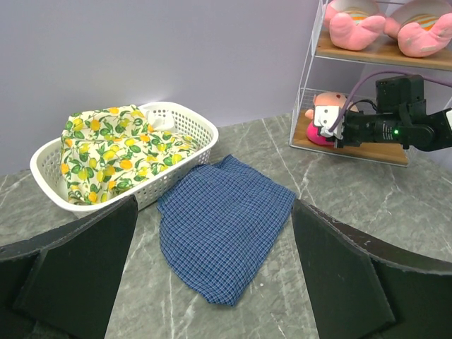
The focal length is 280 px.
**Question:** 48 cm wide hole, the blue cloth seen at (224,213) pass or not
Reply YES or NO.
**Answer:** YES.

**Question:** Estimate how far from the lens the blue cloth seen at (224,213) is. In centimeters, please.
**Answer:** Looks like 50.2 cm.

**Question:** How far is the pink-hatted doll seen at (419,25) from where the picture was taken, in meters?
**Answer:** Around 0.533 m.

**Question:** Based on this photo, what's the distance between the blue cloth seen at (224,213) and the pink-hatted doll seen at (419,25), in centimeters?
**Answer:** I'd say 52.5 cm.

